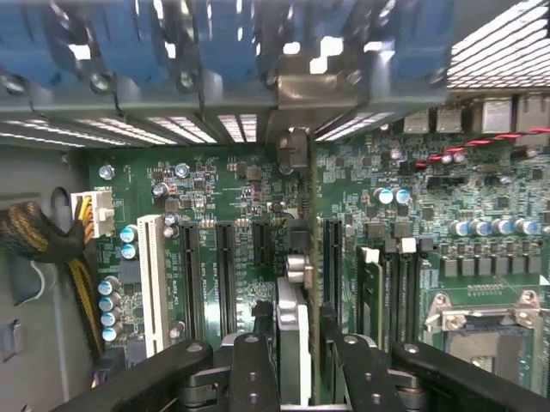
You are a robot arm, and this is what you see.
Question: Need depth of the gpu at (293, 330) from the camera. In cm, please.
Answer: That's 13.1 centimeters.

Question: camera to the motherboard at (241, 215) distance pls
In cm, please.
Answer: It's about 19.6 centimeters away.

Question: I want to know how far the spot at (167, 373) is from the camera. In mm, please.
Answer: Depth: 86 millimeters.

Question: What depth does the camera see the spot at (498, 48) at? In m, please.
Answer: That's 0.106 meters.

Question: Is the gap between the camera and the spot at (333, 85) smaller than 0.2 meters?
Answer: yep

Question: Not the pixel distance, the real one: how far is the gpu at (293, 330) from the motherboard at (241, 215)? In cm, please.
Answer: Somewhere around 8.3 centimeters.

